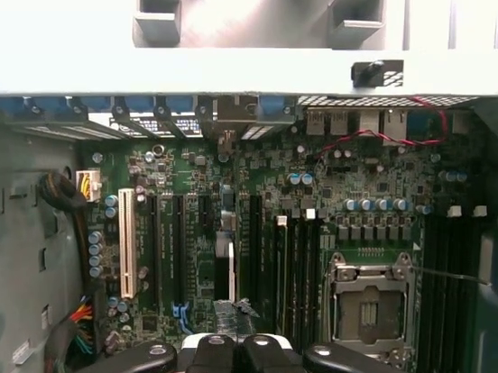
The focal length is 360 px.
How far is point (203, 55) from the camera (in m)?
0.13
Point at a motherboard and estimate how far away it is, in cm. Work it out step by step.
Position in the image: (313, 221)
Endpoints: (88, 240), (469, 240)
Span in pixels = 469 − 88 = 381 px
Actual span ≈ 30.9 cm
Depth = focal length × actual span ÷ span in pixels = 360 × 30.9 ÷ 381 = 29.2 cm
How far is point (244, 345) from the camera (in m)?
0.11
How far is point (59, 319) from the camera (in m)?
0.25
